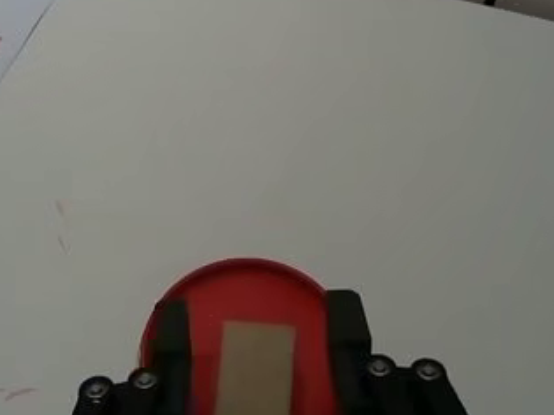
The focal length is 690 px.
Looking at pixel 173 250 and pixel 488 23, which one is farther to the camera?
pixel 488 23

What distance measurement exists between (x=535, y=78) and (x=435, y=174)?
74mm

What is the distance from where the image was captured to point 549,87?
304mm

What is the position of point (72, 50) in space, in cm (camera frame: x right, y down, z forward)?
(-8.8, -6.8, 29.0)

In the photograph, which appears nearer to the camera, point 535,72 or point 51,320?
point 51,320

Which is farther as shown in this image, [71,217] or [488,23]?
[488,23]

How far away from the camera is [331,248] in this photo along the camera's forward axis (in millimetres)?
257

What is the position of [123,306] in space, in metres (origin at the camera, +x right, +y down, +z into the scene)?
(-0.052, 0.034, 0.238)

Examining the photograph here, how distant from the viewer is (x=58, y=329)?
0.755 ft

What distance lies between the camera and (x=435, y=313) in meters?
0.246

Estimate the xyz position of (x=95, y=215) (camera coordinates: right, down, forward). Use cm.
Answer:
(-6.7, 0.3, 25.3)

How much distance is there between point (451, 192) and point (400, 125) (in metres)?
0.035

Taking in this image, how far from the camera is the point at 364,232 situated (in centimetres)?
26.1

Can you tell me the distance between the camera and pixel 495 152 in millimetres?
285

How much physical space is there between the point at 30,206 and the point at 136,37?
0.302 ft

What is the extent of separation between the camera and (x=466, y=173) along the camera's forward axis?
278mm

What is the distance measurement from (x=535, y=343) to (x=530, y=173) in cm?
7.2

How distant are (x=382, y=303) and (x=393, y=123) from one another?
0.080m

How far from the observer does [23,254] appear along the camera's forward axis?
24.2cm

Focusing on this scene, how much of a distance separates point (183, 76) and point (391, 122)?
0.089 meters

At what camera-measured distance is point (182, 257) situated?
249 millimetres
